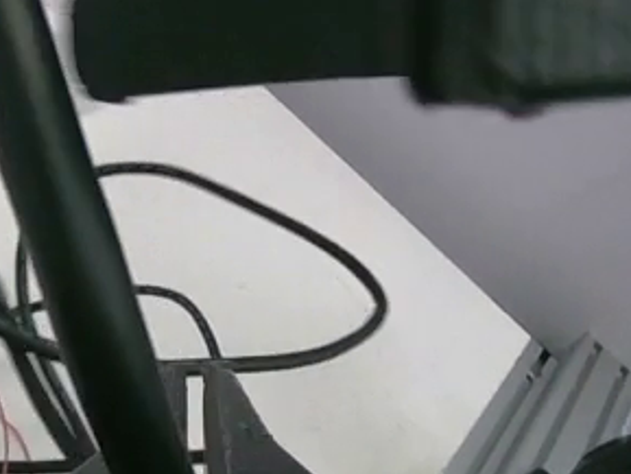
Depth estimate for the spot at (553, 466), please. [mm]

647mm.

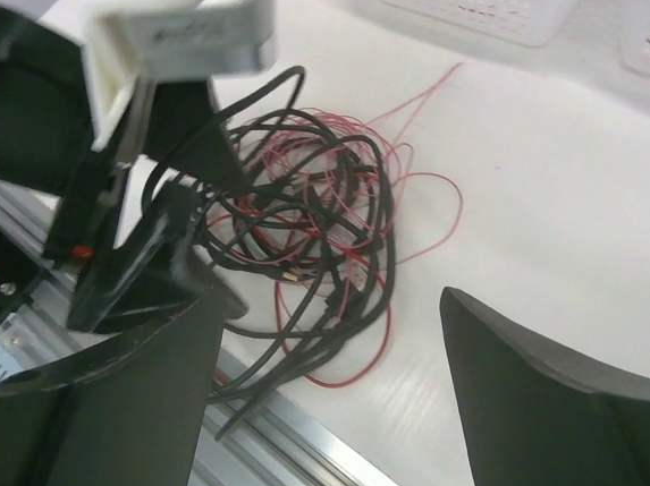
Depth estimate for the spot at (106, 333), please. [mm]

202mm.

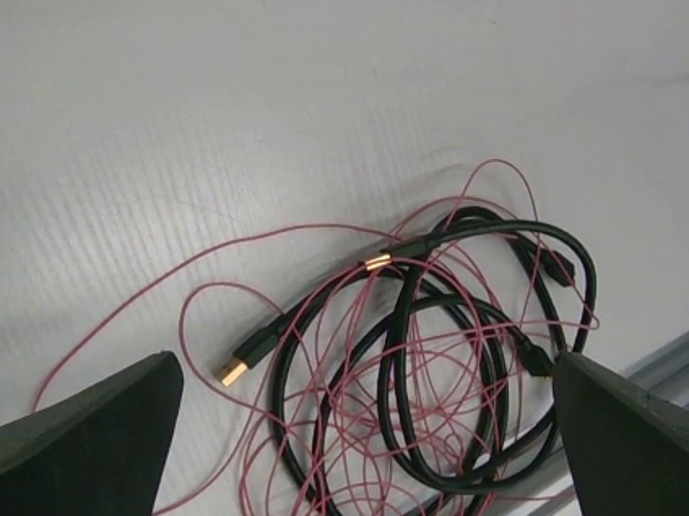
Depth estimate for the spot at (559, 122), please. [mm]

375mm.

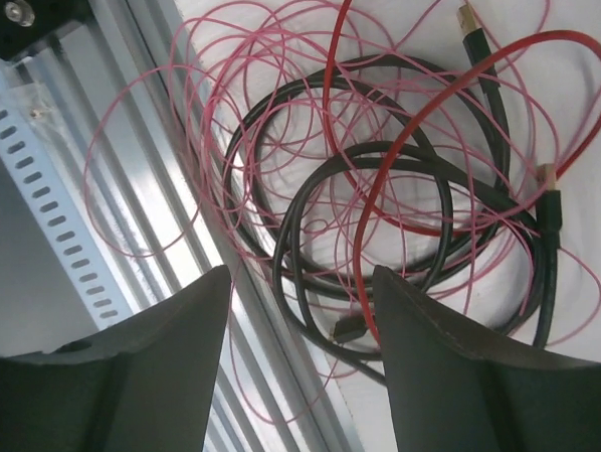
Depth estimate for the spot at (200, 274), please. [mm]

262mm.

